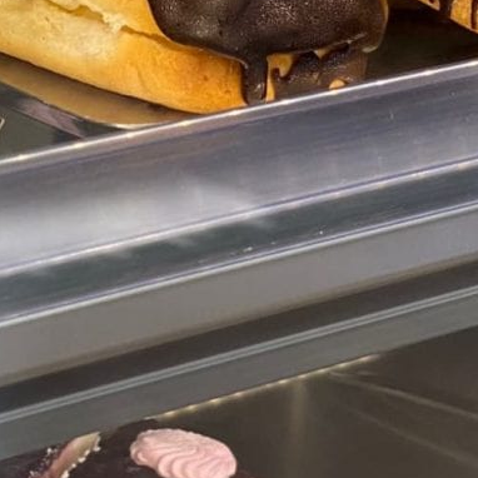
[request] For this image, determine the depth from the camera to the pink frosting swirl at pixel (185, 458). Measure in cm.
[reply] Roughly 76.8 centimetres.
